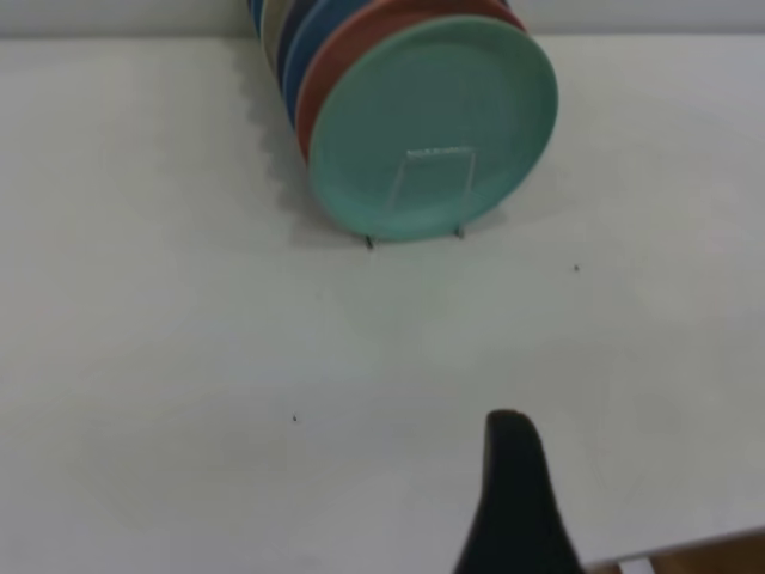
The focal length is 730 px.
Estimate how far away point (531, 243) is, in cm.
65.4
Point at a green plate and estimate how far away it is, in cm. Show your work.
Location: (436, 122)
Endpoints: (318, 199), (545, 57)
Size in pixels = sqrt((545 - 318)**2 + (199 - 57)**2) = 268 px
True size ~ 19.8 cm
Depth = focal length * true size / size in pixels = 730 * 19.8 / 268 = 53.9 cm
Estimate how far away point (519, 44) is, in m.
0.520
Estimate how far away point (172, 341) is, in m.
0.539
